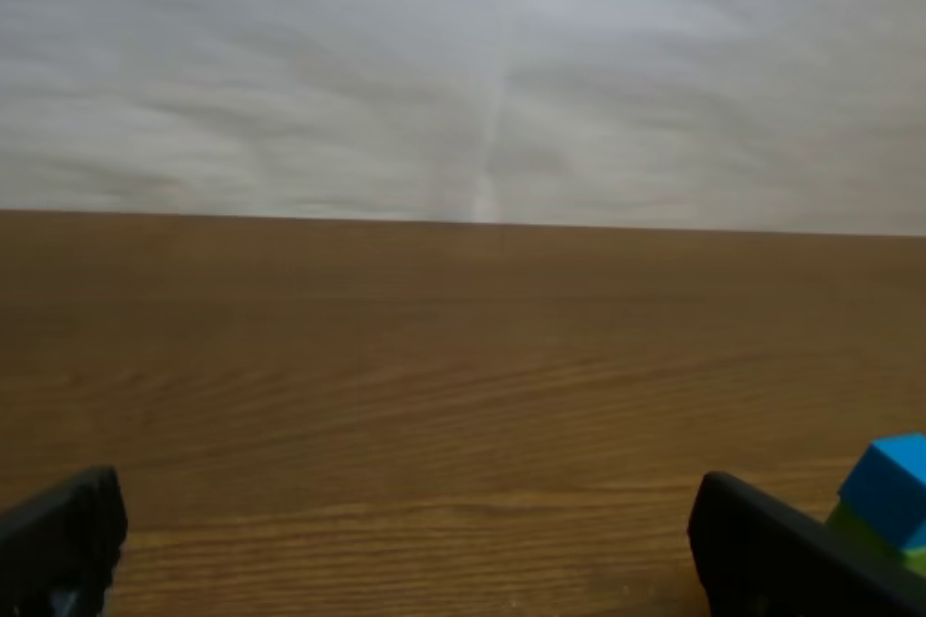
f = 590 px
The distance from the fingertips to the blue cube at (915, 490) is eight inches.
